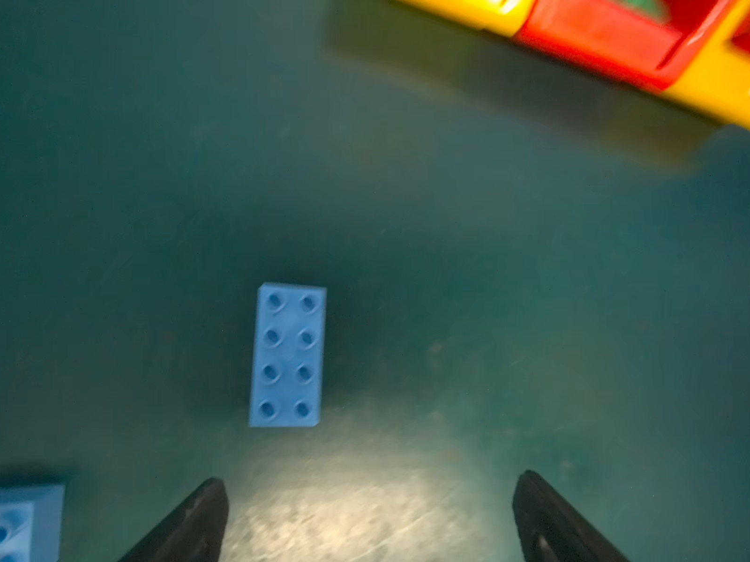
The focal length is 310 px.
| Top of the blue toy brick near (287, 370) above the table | 2.2 centimeters |
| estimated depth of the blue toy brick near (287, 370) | 15.3 centimeters |
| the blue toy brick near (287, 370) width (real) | 3.3 centimeters |
